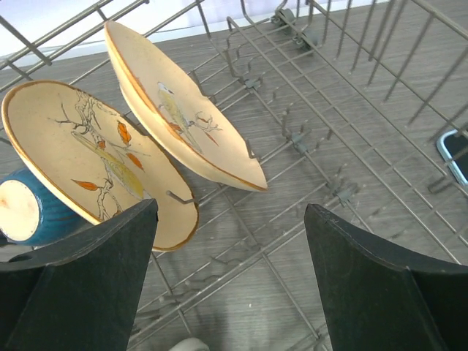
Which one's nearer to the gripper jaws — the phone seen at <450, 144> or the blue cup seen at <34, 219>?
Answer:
The blue cup
